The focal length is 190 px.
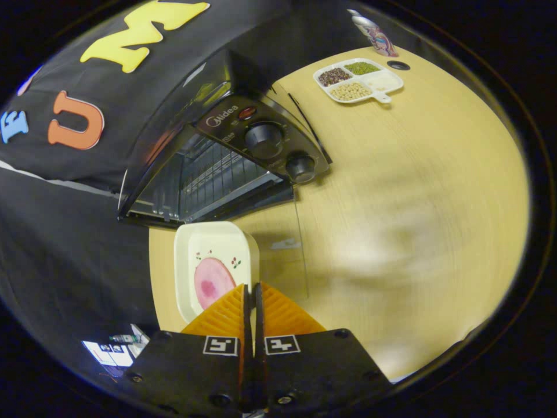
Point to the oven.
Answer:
(225, 168)

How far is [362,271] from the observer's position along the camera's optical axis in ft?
0.660

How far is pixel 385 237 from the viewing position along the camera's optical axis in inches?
7.76

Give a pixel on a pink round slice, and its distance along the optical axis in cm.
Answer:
(209,285), 17.8 cm

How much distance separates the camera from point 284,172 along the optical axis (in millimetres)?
215

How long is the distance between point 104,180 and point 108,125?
1.285ft

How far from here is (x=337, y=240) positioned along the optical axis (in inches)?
9.07

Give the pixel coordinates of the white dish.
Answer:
(217, 261)

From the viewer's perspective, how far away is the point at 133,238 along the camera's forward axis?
0.809 meters

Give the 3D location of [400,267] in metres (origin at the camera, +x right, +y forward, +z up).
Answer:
(0.147, 0.176, -0.075)

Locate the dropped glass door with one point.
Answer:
(282, 244)

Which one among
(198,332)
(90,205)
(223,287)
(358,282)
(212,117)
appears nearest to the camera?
(198,332)

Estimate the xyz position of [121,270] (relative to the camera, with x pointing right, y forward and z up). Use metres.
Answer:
(-0.869, 0.728, -0.397)

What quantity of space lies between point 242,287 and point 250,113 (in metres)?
0.152

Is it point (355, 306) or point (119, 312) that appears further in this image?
point (119, 312)

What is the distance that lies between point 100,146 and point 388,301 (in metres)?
0.889

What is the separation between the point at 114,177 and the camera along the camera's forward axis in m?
0.589

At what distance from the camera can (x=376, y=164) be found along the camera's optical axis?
0.221 metres

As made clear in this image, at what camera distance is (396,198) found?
19.8 cm

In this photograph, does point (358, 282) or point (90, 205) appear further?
point (90, 205)

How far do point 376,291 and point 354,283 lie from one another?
0.033 meters
